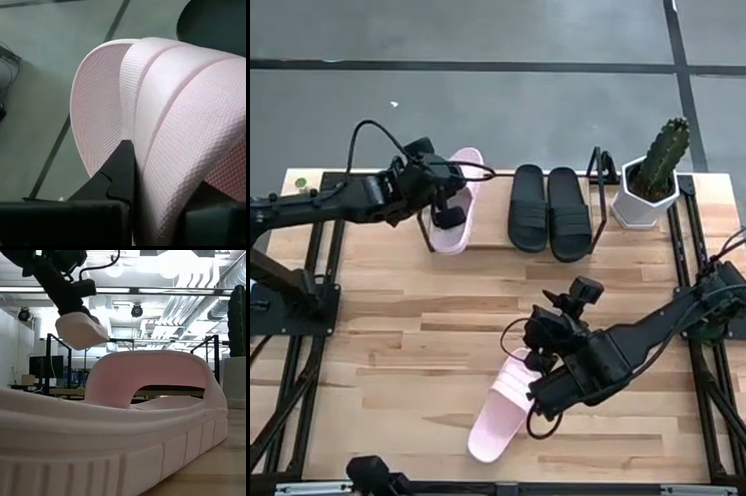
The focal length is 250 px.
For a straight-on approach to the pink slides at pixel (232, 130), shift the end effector 2.0 cm right and 2.8 cm up.
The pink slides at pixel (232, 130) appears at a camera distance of 6.5 cm.
